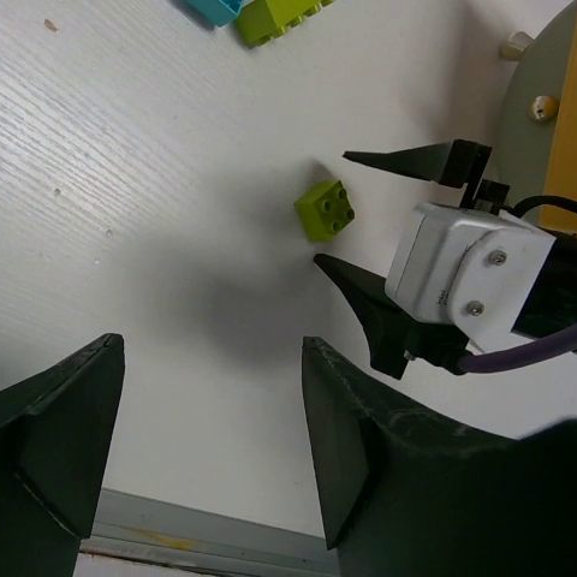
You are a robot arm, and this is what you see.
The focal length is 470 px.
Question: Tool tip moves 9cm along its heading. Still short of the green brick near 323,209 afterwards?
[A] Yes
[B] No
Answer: A

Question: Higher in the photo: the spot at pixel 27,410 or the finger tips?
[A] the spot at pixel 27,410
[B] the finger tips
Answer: B

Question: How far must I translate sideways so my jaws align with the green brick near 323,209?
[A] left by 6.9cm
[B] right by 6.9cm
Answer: B

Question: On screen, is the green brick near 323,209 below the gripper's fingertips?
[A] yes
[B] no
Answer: B

